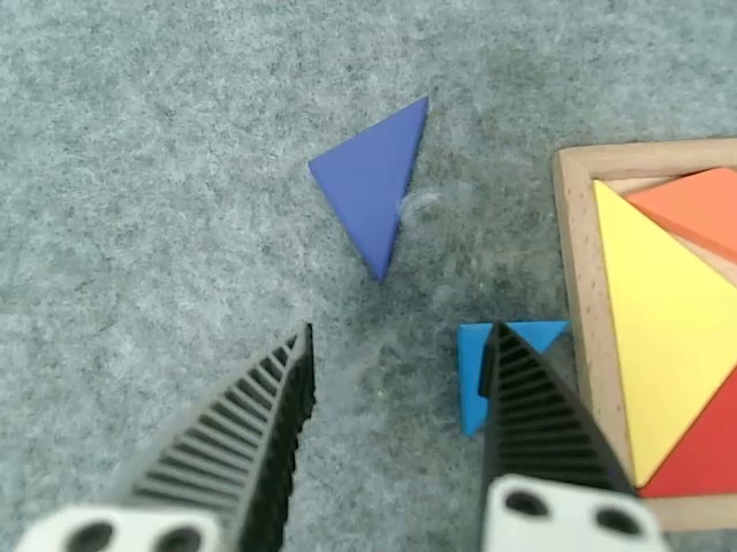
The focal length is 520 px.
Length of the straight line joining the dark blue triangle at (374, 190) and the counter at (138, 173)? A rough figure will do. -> 3 inches
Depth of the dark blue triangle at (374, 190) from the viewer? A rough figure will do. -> 7 inches
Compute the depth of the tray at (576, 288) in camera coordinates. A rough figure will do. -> 7 inches
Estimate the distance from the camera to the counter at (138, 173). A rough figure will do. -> 7 inches
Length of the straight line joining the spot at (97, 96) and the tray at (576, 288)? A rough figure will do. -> 7 inches
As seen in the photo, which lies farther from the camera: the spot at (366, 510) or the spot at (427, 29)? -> The spot at (427, 29)
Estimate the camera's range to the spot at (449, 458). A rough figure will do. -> 6 inches
